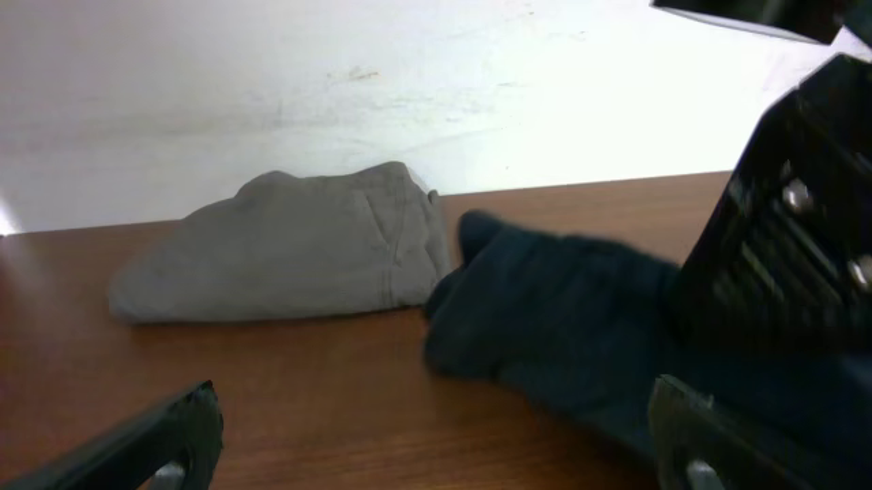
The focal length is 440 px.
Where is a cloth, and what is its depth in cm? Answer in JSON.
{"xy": [319, 245], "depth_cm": 46.1}
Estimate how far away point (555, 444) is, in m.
0.280
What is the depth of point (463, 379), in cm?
33.1
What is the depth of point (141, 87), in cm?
54.1
